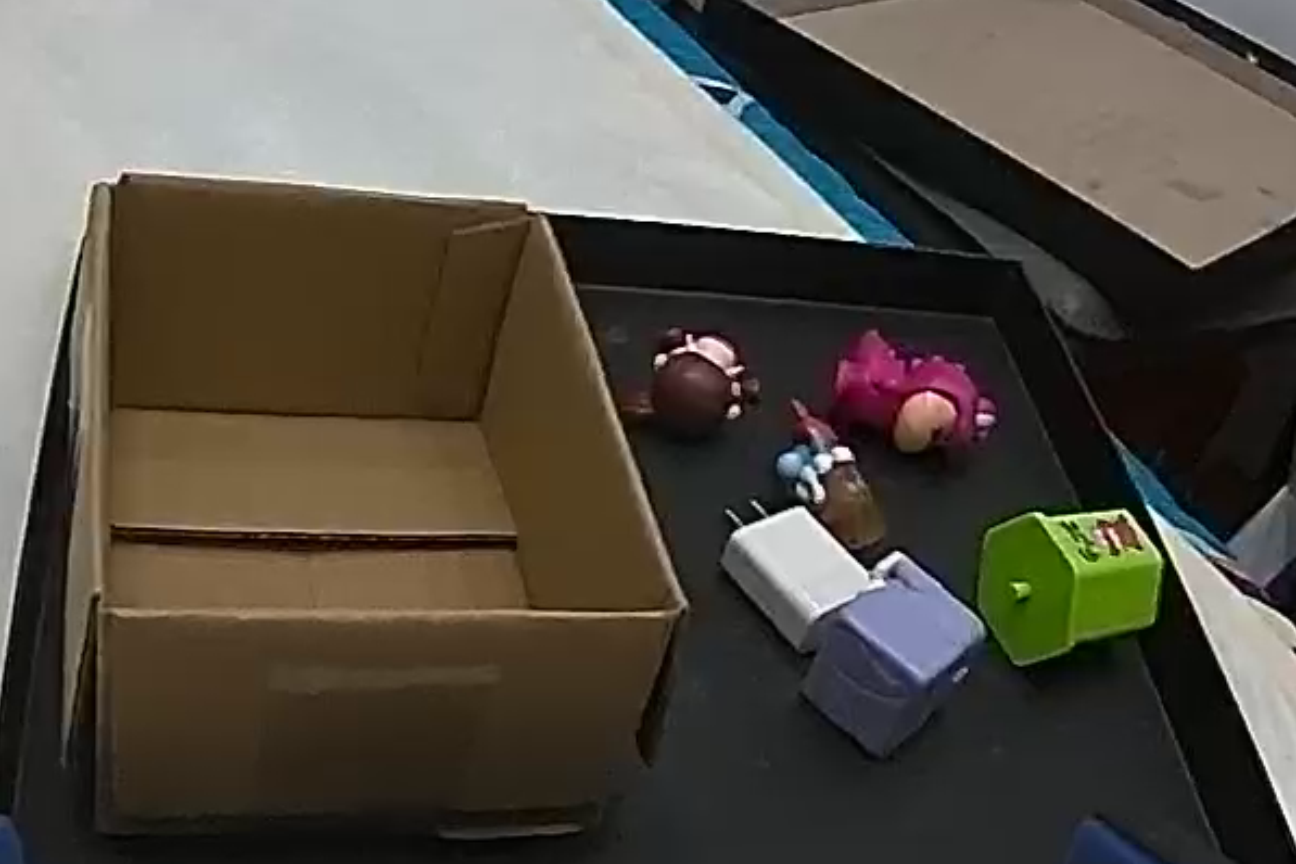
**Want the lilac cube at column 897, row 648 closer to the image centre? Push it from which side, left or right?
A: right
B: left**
A: right

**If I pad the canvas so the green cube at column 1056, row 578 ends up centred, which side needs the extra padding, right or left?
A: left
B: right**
B: right

